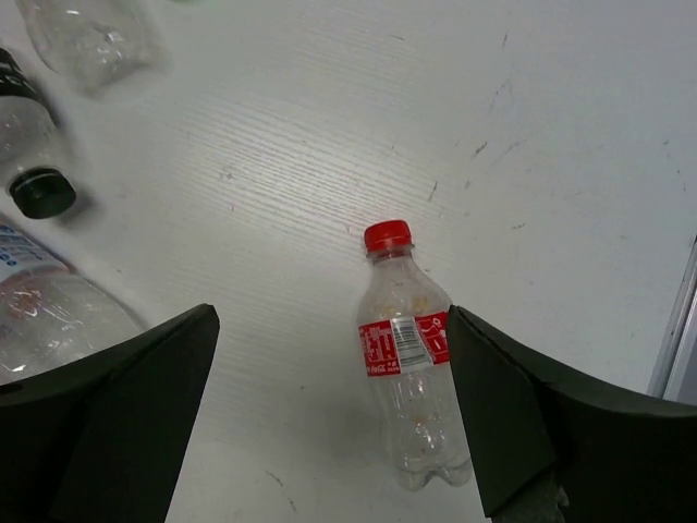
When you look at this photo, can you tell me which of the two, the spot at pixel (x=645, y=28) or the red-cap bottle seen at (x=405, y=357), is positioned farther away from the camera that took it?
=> The spot at pixel (x=645, y=28) is further away.
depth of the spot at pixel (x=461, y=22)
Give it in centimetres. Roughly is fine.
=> Roughly 30 cm from the viewpoint.
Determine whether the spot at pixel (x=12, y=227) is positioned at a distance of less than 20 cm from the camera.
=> no
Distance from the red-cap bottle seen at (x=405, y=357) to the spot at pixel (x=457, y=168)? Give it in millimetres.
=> About 140 mm.
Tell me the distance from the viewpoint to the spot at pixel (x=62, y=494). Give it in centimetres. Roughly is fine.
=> It's roughly 7 cm from the lens.
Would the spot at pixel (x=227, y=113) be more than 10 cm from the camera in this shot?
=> yes
